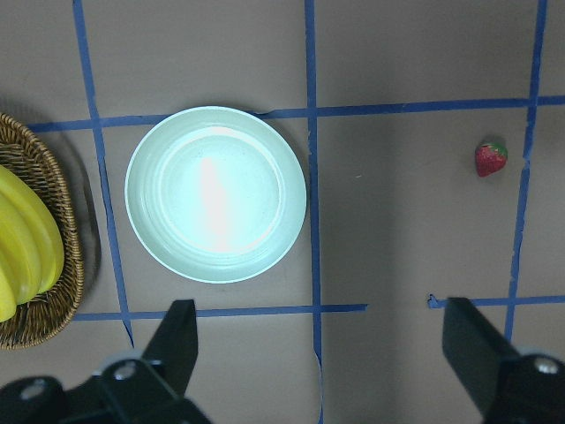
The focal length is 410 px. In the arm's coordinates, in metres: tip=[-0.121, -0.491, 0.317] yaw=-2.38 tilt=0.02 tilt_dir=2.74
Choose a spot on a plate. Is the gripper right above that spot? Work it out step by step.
Plate: pixel (216, 187)
Going straight down, the gripper lands at: (303, 184)
Gap right in the image ≈ -0.098 m
Gap up in the image ≈ -0.004 m
Image right, in the arm's axes = (cos(yaw), sin(yaw)) = (cos(-2.38), sin(-2.38)) = (-0.724, -0.690)
Image up, in the arm's axes = (-sin(yaw), cos(yaw)) = (0.690, -0.724)
Move = gap right × image right + gap up × image up = -0.098 × (-0.724, -0.690) + (-0.004) × (0.690, -0.724) = (0.068, 0.071) m
New position = tip + move = (-0.121, -0.491) + (0.068, 0.071) = (-0.053, -0.420) m
Distance to move = √(0.068² + 0.071²) = 0.098 m
Lined up (within 0.02 m)? 0.098 ≥ 0.02, so no
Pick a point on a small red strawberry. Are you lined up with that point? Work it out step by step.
Small red strawberry: pixel (491, 155)
Going straight down, the gripper lands at: (303, 184)
Gap right in the image ≈ 0.198 m
Gap up in the image ≈ 0.028 m
Image right, in the arm's axes = (cos(yaw), sin(yaw)) = (cos(-2.38), sin(-2.38)) = (-0.724, -0.690)
Image up, in the arm's axes = (-sin(yaw), cos(yaw)) = (0.690, -0.724)
Move = gap right × image right + gap up × image up = 0.198 × (-0.724, -0.690) + 0.028 × (0.690, -0.724) = (-0.124, -0.157) m
New position = tip + move = (-0.121, -0.491) + (-0.124, -0.157) = (-0.245, -0.648) m
Distance to move = √((-0.124)² + (-0.157)²) = 0.200 m
Lined up (within 0.02 m)? 0.200 ≥ 0.02, so no
